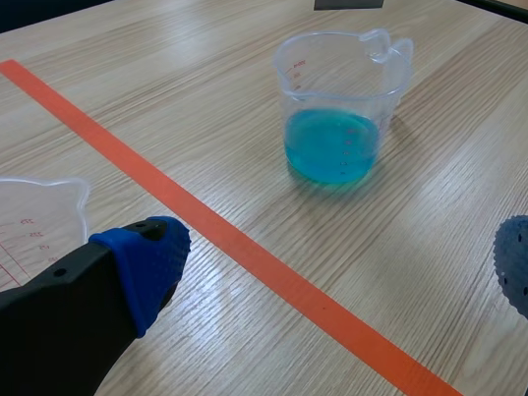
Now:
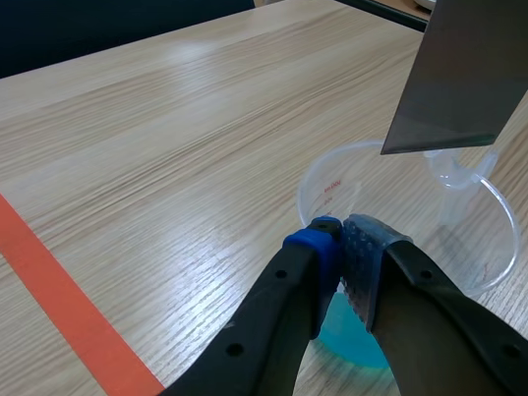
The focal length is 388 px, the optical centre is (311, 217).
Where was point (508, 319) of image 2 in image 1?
[428, 163]
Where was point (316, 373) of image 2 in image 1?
[292, 190]
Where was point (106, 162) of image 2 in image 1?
[136, 76]
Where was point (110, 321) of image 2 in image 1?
[154, 165]
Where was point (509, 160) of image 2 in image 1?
[447, 70]
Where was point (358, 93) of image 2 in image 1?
[330, 26]
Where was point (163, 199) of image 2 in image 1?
[182, 98]
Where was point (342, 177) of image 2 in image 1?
[306, 58]
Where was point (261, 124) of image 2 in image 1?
[252, 49]
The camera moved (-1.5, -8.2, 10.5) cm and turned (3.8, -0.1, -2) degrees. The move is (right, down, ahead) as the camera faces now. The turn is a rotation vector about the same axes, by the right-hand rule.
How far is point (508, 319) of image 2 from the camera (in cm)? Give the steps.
In image 1: (428, 163)
Lens distortion: small
With the camera's turn undone = (428, 163) rotated by (-3.8, 0.1, 2) degrees = (429, 193)
Disparity in y = 193 − 319 = -126 px
Pixels from centre = 193 − 217 = -24 px
Depth = (focal length × move down − pixels from centre × move ahead) ÷ disparity = (388 × (-8.2) − (-24) × 10.5) ÷ (-126) = (-3181.6 − (-252)) ÷ (-126) = -2929.6 ÷ (-126) = 23.3 cm
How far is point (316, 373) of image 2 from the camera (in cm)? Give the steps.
In image 1: (292, 190)
Lens distortion: small
With the camera's turn undone = (292, 190) rotated by (-3.8, 0.1, 2) degrees = (293, 215)
Disparity in y = 215 − 373 = -158 px
Pixels from centre = 215 − 217 = -2 px
Depth = (focal length × move down − pixels from centre × move ahead) ÷ disparity = (388 × (-8.2) − (-2) × 10.5) ÷ (-158) = (-3181.6 − (-21)) ÷ (-158) = -3160.6 ÷ (-158) = 20.0 cm
